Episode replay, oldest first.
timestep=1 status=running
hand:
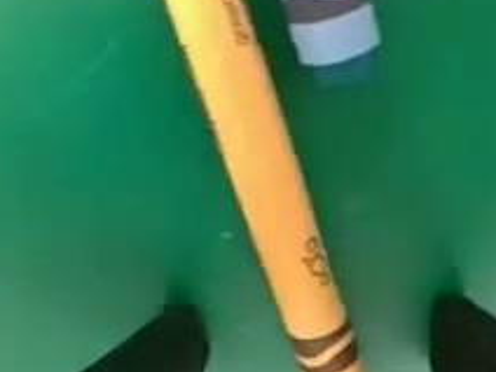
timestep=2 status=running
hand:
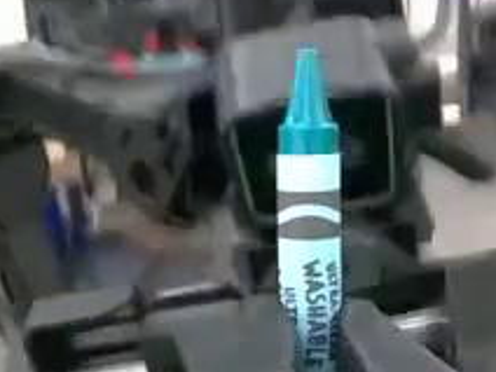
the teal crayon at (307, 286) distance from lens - 9.9 centimetres
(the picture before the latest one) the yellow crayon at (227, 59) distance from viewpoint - 8.7 centimetres
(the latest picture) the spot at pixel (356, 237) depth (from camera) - 23.4 centimetres
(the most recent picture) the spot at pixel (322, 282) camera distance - 9.9 centimetres
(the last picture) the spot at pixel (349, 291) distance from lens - 22.8 centimetres
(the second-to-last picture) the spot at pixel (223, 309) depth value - 10.6 centimetres
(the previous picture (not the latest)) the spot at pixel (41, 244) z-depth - 10.3 centimetres
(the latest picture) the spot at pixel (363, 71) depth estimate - 22.2 centimetres
